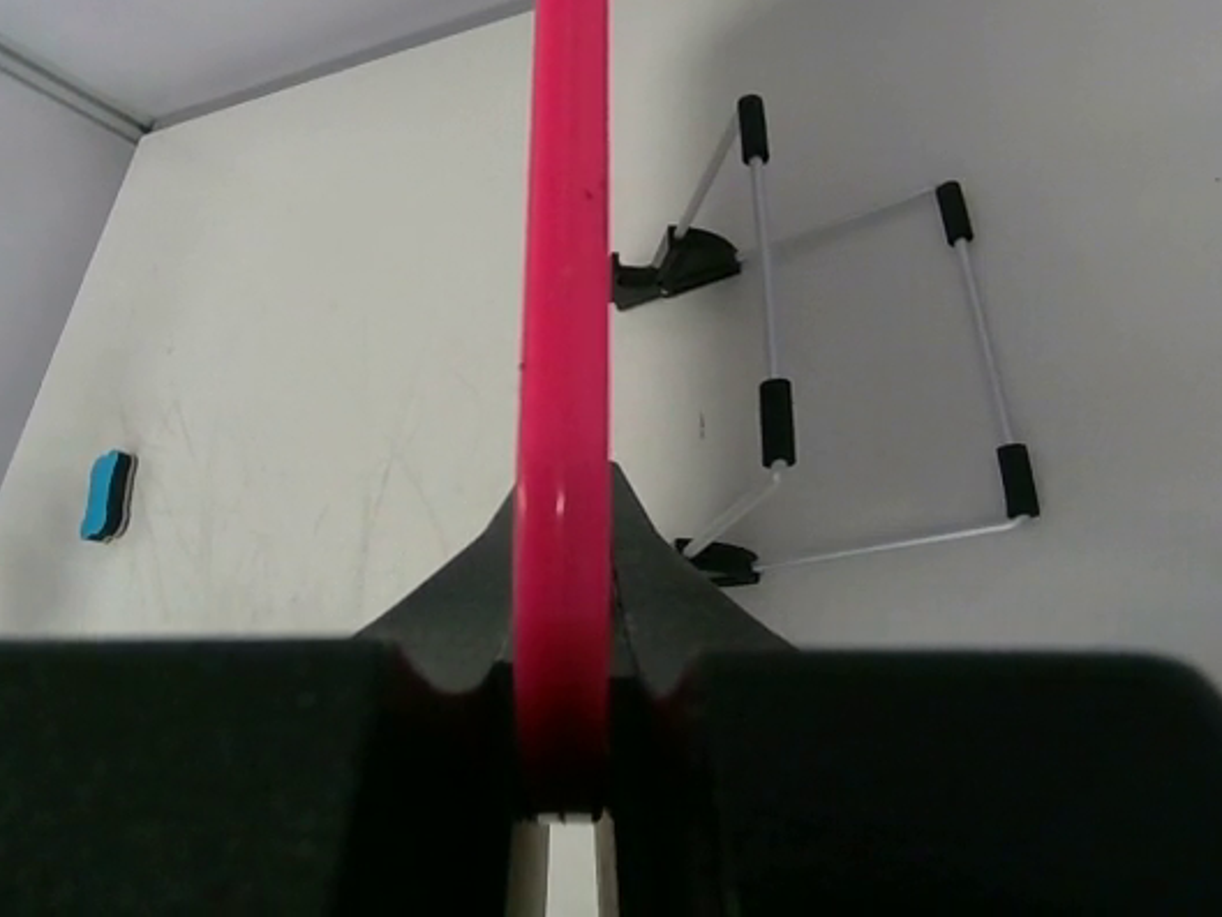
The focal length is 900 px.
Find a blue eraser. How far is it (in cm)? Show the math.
Position in the image: (112, 476)
Opposite edges: (101, 542), (117, 451)
Apparent size = √((117 − 101)² + (542 − 451)²) = 92 px
Real size ≈ 7.3 cm
Depth = focal length × real size ÷ apparent size = 900 × 7.3 ÷ 92 = 71.4 cm
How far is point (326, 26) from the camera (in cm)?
76.0
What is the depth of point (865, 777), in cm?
3.0
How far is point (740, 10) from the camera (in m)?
0.50
